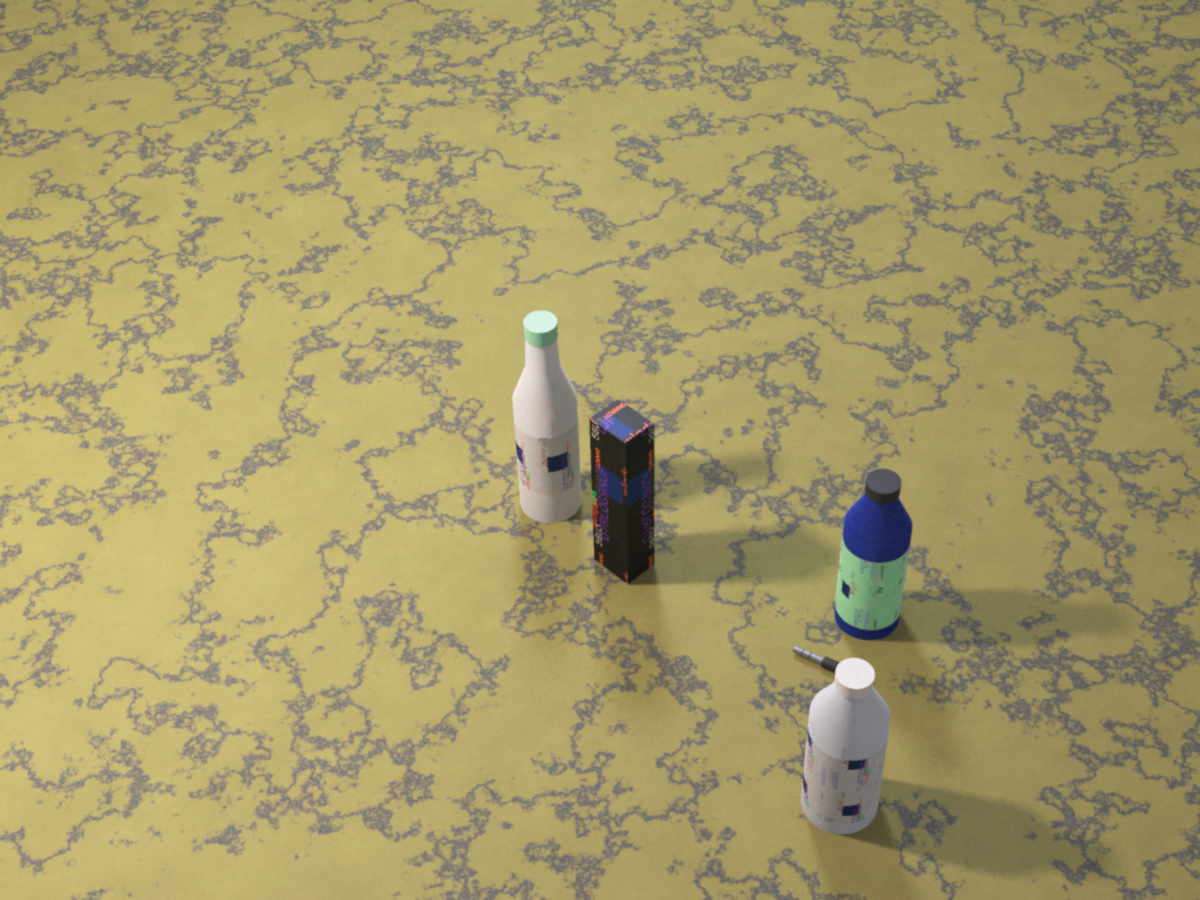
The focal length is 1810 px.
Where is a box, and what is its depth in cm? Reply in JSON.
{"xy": [622, 490], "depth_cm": 161.4}
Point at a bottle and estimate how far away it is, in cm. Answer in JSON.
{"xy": [873, 559], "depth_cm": 156.9}
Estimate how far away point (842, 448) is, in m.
1.822
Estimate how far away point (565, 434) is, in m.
1.682
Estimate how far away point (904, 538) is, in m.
1.563
